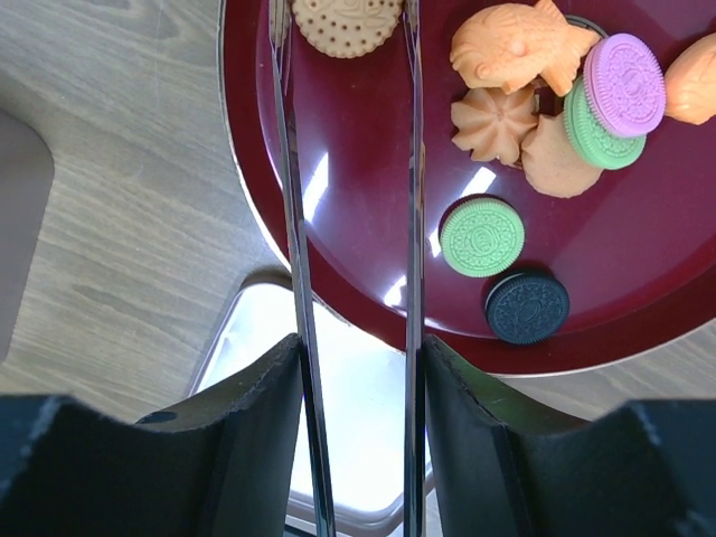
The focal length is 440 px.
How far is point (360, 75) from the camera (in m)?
0.201
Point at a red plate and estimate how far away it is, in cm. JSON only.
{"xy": [627, 279], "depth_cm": 24.1}
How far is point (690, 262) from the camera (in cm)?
23.6
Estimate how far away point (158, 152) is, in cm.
22.3
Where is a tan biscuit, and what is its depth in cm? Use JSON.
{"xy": [347, 24], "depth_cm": 18.2}
